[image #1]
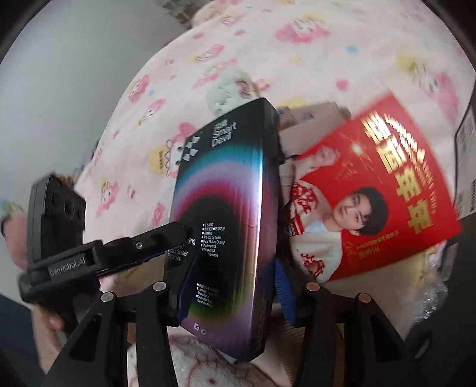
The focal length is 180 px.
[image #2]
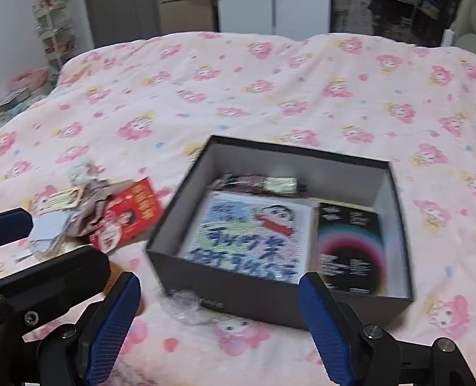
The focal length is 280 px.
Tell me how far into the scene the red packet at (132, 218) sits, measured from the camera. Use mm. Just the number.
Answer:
399
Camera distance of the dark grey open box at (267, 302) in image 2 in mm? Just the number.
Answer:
282
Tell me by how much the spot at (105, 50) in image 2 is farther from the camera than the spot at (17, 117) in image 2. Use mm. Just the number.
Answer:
402
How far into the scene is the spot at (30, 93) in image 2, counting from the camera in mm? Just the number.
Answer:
1622
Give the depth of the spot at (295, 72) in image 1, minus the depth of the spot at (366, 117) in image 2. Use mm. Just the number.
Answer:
-490
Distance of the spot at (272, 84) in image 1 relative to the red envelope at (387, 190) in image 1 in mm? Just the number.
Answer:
189
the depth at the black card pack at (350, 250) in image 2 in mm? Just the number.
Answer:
350
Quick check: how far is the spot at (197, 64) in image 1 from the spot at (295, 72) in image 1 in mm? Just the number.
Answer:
260
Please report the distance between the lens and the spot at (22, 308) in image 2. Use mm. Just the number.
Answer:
58
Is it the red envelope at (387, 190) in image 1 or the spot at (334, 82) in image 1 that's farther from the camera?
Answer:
spot at (334, 82) in image 1
